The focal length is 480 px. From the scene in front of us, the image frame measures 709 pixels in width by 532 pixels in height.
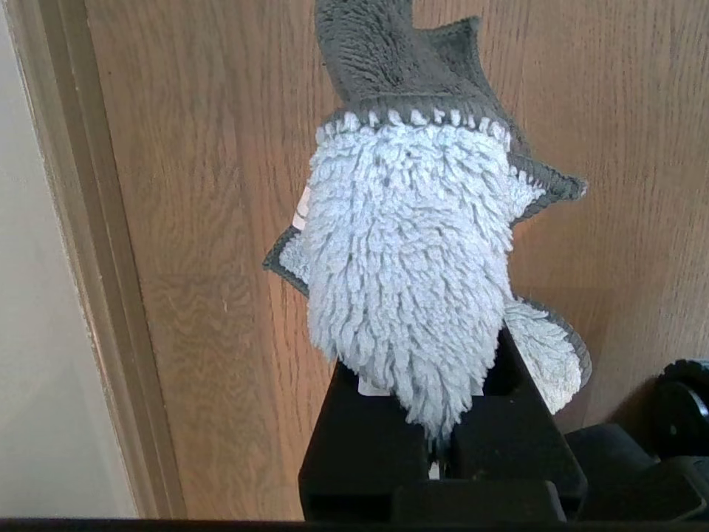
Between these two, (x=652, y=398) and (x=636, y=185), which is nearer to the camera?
(x=636, y=185)

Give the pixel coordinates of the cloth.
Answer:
(410, 273)

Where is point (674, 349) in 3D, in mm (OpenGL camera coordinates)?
(348, -90, -508)

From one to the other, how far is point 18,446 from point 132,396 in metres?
0.13

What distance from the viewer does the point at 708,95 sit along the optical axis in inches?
16.06

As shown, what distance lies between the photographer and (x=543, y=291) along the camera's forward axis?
491 mm

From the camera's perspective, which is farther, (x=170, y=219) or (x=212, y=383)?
(x=212, y=383)

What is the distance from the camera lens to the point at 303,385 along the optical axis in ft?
1.81

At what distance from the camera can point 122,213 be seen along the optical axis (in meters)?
0.47

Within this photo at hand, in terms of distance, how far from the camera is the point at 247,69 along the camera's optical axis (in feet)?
1.38

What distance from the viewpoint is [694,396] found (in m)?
0.44

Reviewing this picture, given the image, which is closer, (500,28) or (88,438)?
(500,28)

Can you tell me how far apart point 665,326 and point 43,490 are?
608mm

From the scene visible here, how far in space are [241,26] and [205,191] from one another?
0.15m

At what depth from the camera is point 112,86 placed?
0.43m

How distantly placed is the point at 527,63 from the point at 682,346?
13.67 inches

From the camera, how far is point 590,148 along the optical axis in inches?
17.03

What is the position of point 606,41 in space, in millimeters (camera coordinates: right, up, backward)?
(211, 188, -397)
